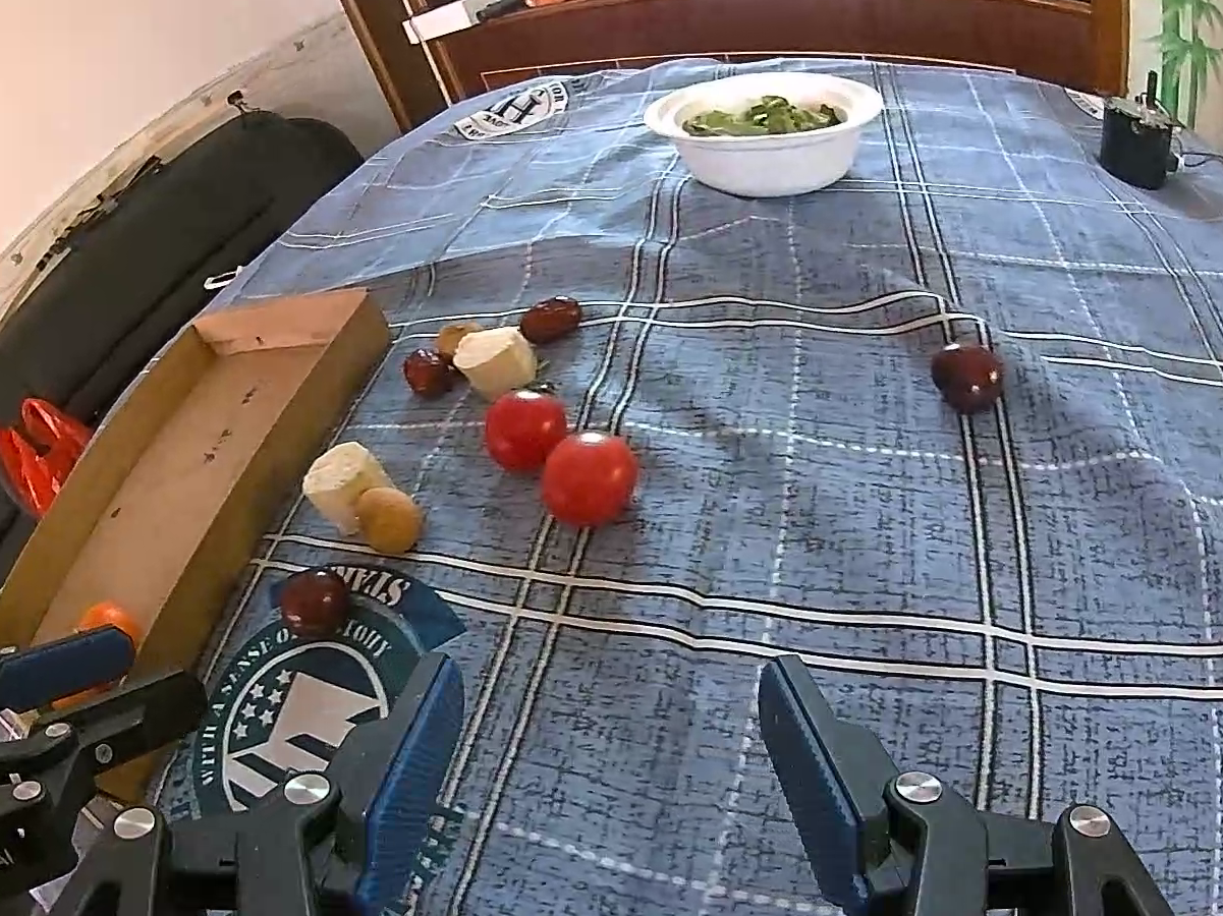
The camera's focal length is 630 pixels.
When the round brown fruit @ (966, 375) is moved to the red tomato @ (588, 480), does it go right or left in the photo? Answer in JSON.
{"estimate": "left"}
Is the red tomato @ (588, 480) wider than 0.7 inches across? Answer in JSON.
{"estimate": true}
